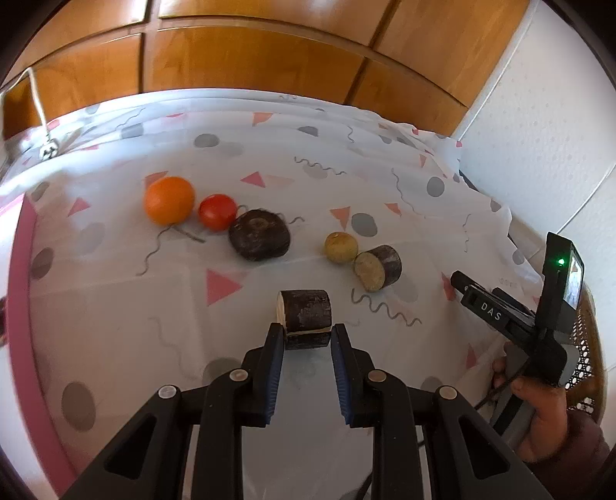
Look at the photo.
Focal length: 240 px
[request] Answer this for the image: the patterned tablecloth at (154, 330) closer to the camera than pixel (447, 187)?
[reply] Yep.
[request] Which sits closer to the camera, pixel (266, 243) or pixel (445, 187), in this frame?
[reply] Pixel (266, 243).
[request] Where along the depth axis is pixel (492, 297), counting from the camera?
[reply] 6.2 inches.
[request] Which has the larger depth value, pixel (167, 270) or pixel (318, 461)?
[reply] Pixel (167, 270).
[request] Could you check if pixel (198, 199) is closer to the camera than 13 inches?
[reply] Yep.
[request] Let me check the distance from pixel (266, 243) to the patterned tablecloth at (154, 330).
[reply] 3.7 inches.
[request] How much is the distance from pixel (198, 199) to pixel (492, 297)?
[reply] 10.7 inches.
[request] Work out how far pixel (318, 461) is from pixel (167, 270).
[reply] 6.1 inches.
